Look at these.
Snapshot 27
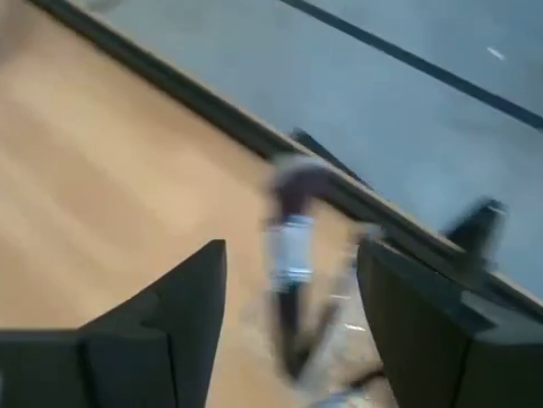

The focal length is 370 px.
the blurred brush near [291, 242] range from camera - 0.20 meters.
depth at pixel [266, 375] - 0.26 meters.
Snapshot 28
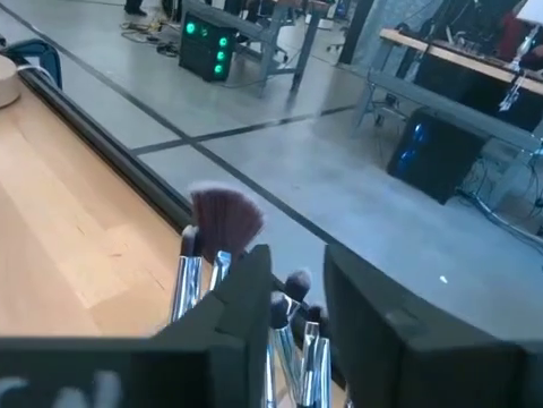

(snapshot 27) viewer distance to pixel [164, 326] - 0.06 meters.
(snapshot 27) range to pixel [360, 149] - 1.46 meters.
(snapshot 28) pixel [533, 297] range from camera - 2.01 meters.
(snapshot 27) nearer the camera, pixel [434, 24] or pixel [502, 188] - Pixel [502, 188].
